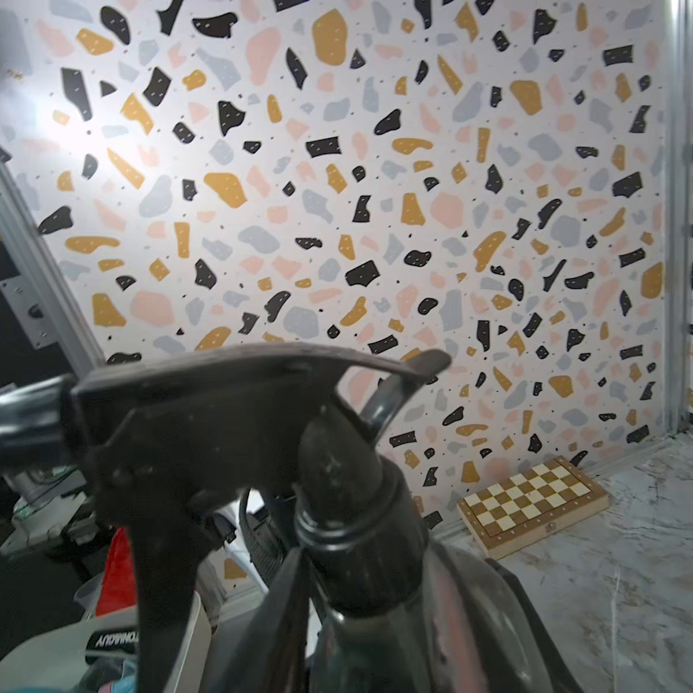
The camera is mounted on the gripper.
Next: overall length of the wooden chessboard at x=526, y=507. Measure in cm. Return JSON.
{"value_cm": 24.6}
